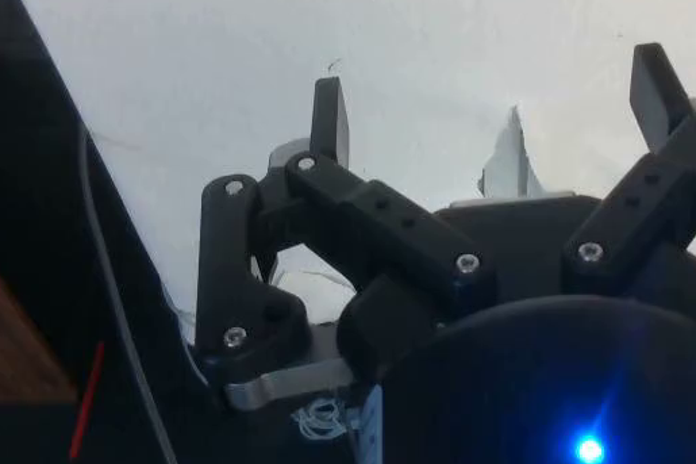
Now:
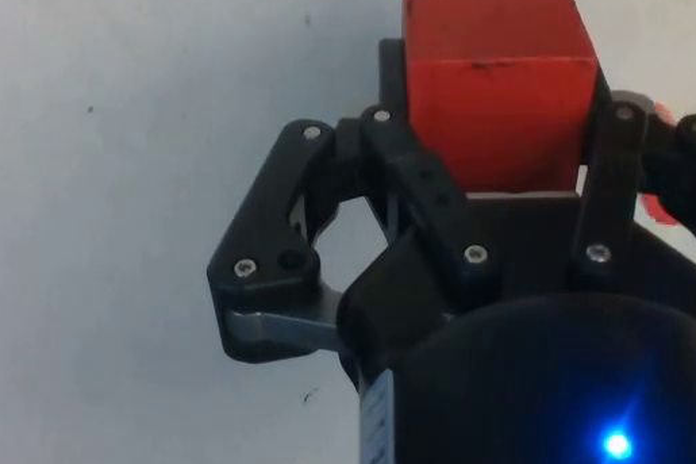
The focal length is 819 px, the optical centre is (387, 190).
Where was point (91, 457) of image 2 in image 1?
[157, 97]
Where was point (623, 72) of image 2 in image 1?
out of view
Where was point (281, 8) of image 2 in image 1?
out of view
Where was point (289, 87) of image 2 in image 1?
out of view
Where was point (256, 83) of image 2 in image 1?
out of view
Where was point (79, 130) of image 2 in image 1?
out of view
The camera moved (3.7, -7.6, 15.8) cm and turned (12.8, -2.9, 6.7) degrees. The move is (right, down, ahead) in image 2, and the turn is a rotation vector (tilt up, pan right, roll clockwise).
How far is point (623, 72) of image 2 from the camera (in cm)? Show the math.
Same point in image 1: out of view, so can't triangulate
Depth by eye ≈ 38.8 cm
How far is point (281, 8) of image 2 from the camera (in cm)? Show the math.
Same point in image 1: out of view, so can't triangulate
Depth by eye ≈ 36.6 cm
